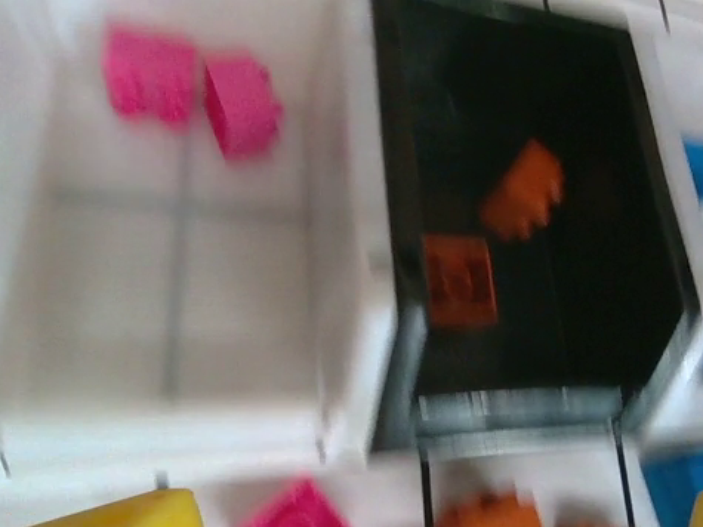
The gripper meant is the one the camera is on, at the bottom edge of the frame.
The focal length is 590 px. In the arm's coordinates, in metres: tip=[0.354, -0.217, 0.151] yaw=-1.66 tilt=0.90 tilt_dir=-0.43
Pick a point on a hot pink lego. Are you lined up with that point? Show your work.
Hot pink lego: pixel (246, 116)
Where the gripper would land if lowered straight down: (302, 524)
Offset right in the picture: about -0.037 m
Offset up in the picture: about 0.151 m
Picture right, in the arm's axes = (cos(yaw), sin(yaw)) = (cos(-1.66), sin(-1.66)) = (-0.089, -0.996)
Picture up, in the arm's axes = (-sin(yaw), cos(yaw)) = (0.996, -0.089)
Move = offset right * picture right + offset up * picture up = -0.037 * (-0.089, -0.996) + 0.151 * (0.996, -0.089) = (0.154, 0.023) m
Target = tip + move = (0.354, -0.217) + (0.154, 0.023) = (0.508, -0.194) m
Length of the move = sqrt(0.154^2 + 0.023^2) = 0.156 m
Lined up (within 0.02 m)? 0.156 >= 0.02, so no
